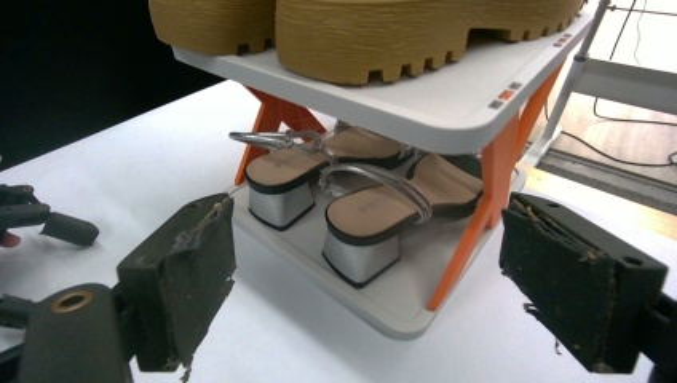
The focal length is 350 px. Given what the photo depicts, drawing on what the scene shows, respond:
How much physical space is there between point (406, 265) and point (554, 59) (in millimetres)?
180

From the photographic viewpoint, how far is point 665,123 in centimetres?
170.2

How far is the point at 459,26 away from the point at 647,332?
0.568 feet

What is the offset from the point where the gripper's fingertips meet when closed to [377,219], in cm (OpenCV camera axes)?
(2.1, 1.5, 14.9)

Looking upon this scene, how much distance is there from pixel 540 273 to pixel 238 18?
21.1cm

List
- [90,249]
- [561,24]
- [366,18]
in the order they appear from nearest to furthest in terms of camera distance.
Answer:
[366,18] → [561,24] → [90,249]

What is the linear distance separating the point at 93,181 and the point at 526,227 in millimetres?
462

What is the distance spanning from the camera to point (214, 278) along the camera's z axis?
0.083 meters

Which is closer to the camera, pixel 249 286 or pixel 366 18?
pixel 366 18

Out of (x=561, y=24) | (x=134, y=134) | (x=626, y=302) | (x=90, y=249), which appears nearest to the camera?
(x=626, y=302)

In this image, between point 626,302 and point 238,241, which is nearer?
point 626,302

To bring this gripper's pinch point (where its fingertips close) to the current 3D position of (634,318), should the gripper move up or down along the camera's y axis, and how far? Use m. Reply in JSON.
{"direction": "down", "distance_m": 0.018}

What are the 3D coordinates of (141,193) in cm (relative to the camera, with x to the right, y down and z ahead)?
(-21.8, 0.3, 38.4)

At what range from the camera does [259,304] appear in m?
0.277

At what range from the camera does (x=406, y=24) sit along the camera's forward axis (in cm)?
17.0

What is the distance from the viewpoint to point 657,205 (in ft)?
4.210

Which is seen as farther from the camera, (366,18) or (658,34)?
(658,34)

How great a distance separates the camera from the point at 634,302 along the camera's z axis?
6.4 centimetres

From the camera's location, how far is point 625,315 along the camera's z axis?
65 mm

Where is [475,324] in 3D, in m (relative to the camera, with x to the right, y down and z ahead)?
(0.103, 0.101, 0.260)

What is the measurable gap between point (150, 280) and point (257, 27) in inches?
7.90

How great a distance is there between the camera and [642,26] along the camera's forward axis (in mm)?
1357

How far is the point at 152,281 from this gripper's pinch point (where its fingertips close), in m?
0.066

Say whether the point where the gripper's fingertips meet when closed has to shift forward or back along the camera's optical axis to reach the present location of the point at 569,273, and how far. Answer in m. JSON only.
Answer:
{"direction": "back", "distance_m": 0.040}

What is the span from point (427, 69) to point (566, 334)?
6.18 inches

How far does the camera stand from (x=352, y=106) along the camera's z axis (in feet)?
0.542

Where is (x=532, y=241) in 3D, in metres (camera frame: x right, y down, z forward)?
(0.047, 0.012, 0.083)
